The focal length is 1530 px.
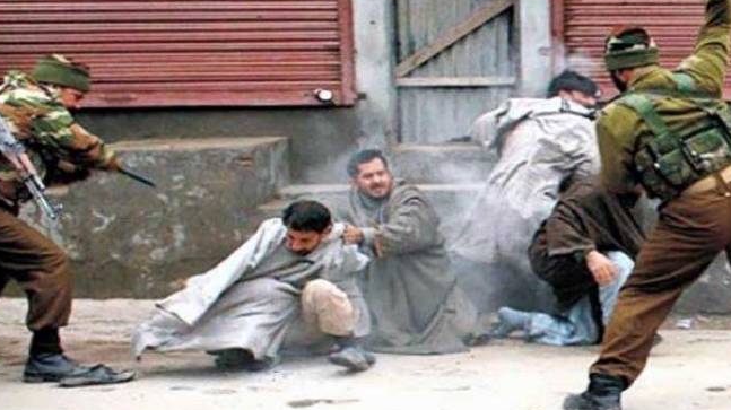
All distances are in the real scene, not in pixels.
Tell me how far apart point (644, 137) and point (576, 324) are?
187 centimetres

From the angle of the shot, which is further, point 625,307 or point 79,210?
point 79,210

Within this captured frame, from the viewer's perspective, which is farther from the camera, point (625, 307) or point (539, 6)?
point (539, 6)

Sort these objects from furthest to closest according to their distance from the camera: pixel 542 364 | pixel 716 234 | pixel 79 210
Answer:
pixel 79 210, pixel 542 364, pixel 716 234

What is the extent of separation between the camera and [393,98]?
9751 millimetres

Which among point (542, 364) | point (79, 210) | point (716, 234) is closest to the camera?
point (716, 234)

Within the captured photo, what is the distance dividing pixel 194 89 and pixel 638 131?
13.2ft

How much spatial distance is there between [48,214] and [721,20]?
3043 mm

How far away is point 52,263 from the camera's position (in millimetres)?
6987

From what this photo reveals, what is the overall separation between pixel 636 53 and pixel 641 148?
1.42 feet

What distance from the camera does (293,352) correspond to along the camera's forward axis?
7.50 m

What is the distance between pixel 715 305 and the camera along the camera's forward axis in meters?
8.55

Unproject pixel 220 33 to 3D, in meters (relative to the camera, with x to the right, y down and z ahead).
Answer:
(-0.90, -1.07, 9.54)

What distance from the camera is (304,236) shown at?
7154 mm

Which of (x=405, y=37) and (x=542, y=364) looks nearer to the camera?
(x=542, y=364)

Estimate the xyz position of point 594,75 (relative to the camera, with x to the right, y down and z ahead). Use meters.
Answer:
(1.43, -0.81, 9.52)

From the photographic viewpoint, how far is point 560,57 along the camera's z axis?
957cm

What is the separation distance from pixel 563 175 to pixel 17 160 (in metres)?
2.83

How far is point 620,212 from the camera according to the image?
7642 mm

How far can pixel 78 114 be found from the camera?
9.61 m

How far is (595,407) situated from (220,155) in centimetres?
332

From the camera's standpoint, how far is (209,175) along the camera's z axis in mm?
8811

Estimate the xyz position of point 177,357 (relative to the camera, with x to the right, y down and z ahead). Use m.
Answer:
(-0.94, 0.76, 7.67)
